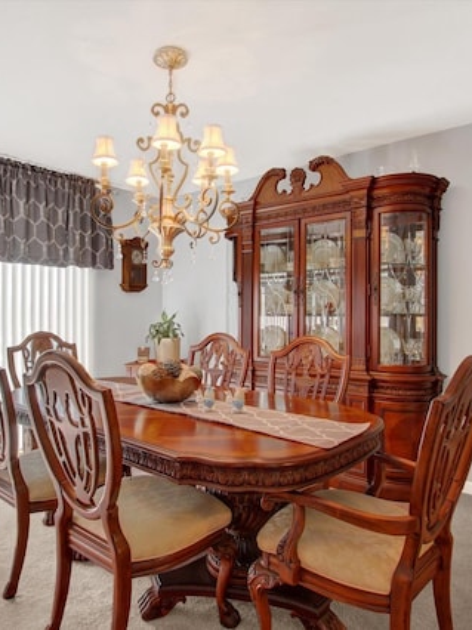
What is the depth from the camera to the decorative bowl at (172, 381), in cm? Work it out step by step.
Opposite edges: (137, 381), (200, 385)
True size across the view ≈ 29.2 cm
Apparent size = √((200 − 137)² + (385 − 381)²) = 63 px
Focal length ≈ 490 px
Distance = focal length × true size / apparent size = 490 × 29.2 / 63 = 227.1 cm
